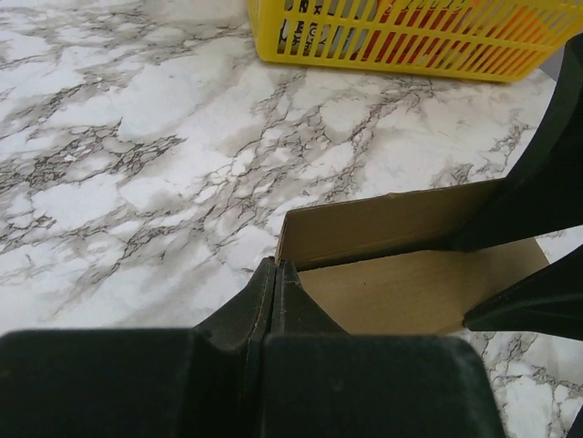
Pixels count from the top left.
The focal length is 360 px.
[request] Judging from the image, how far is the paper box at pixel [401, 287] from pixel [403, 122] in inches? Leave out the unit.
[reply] 10.7
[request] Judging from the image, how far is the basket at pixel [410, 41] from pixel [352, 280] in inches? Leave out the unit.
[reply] 13.1
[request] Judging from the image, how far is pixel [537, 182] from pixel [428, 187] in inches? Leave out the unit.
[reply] 8.0
